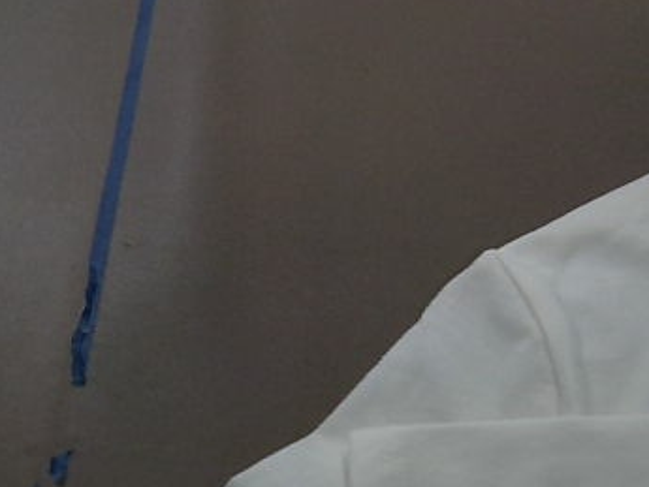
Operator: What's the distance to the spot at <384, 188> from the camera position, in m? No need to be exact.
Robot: I'd estimate 0.36 m.
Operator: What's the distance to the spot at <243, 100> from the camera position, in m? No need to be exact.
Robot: I'd estimate 0.40 m.
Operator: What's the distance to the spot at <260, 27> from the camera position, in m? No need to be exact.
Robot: I'd estimate 0.42 m.
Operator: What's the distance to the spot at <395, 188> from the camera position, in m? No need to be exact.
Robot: I'd estimate 0.36 m.
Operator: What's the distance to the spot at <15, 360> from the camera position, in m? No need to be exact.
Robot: I'd estimate 0.38 m.
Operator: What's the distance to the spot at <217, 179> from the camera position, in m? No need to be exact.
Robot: I'd estimate 0.39 m.
